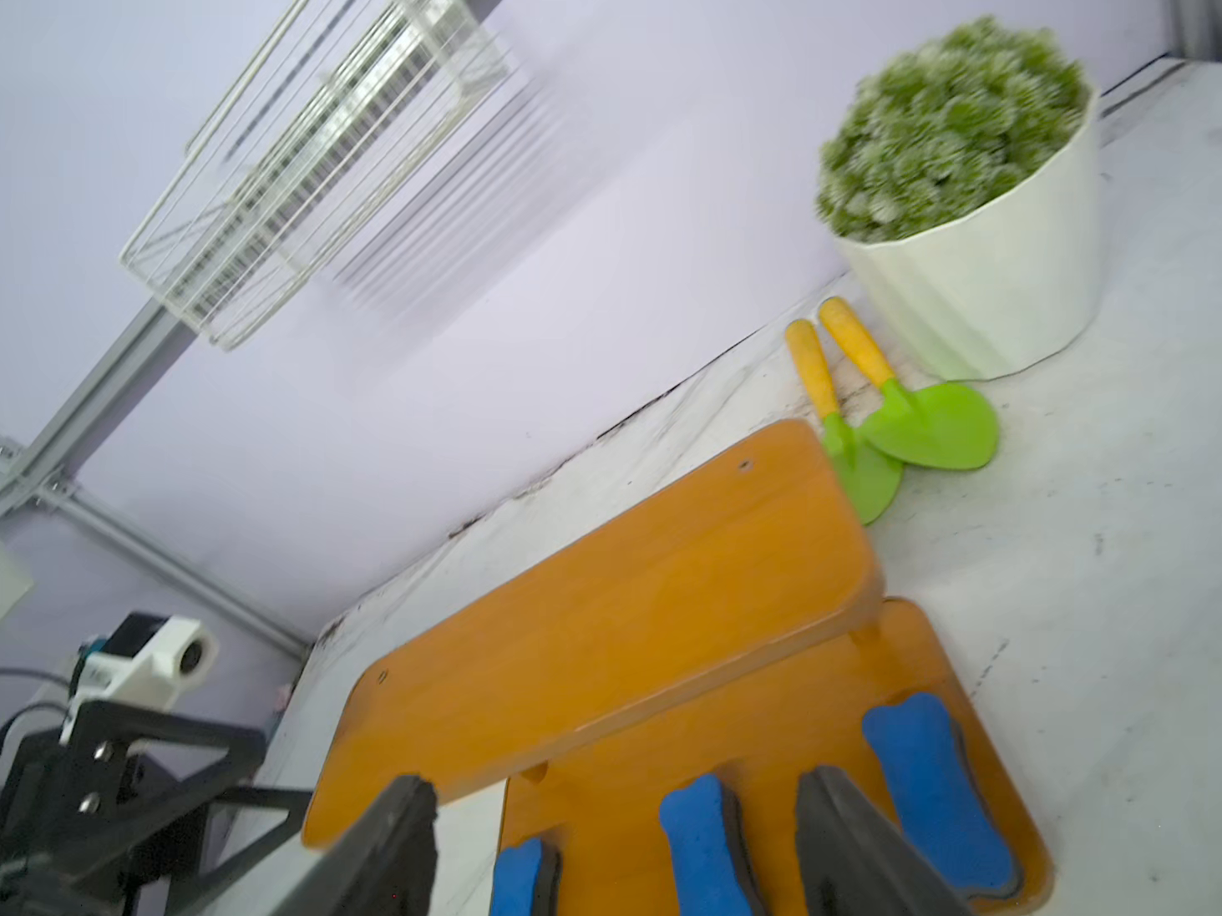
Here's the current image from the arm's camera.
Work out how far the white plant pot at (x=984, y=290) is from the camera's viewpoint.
Roughly 31.5 centimetres.
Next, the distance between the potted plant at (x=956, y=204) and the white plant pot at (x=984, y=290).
Approximately 4.8 centimetres.
